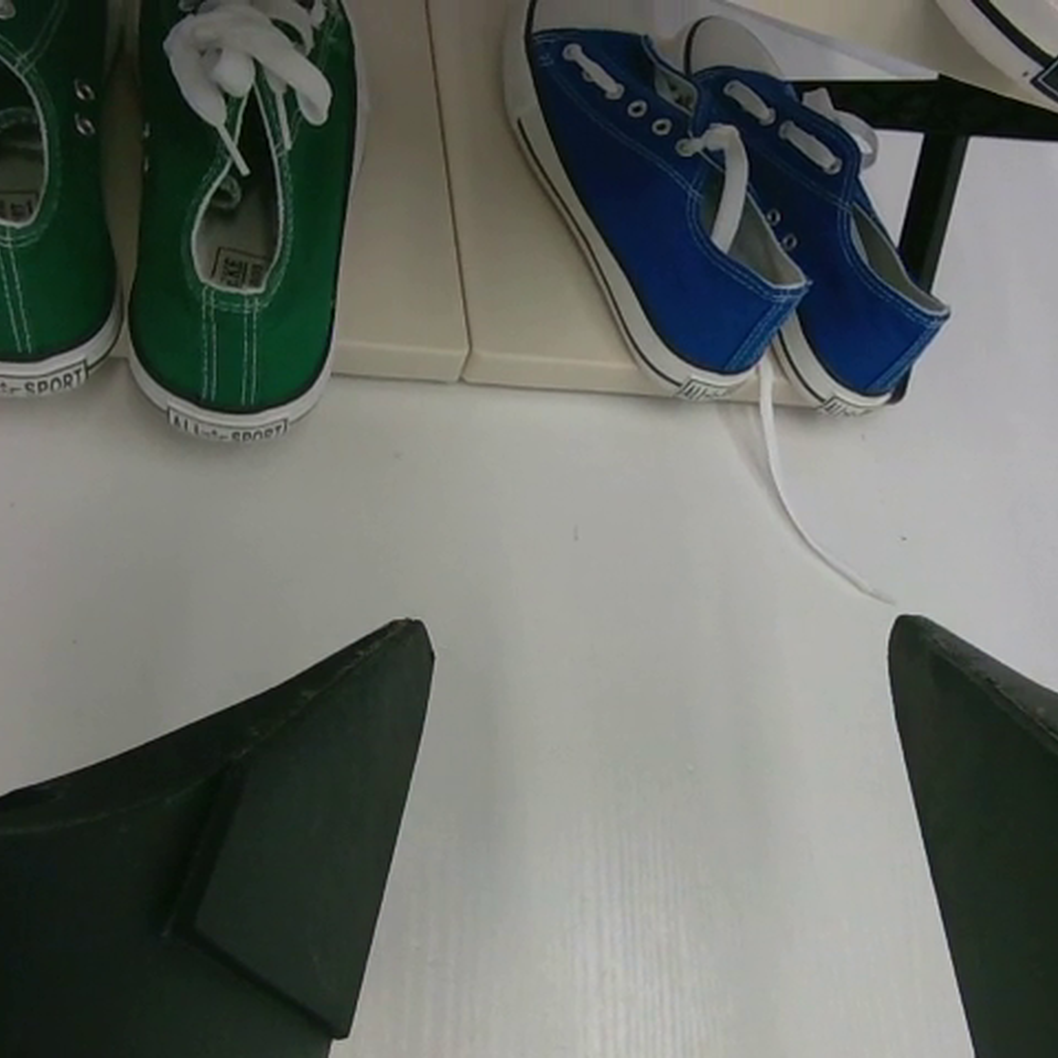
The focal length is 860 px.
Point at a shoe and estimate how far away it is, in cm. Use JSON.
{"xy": [250, 82], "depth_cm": 28.6}
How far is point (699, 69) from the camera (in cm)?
47.5
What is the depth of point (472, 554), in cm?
37.0
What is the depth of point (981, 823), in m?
0.11
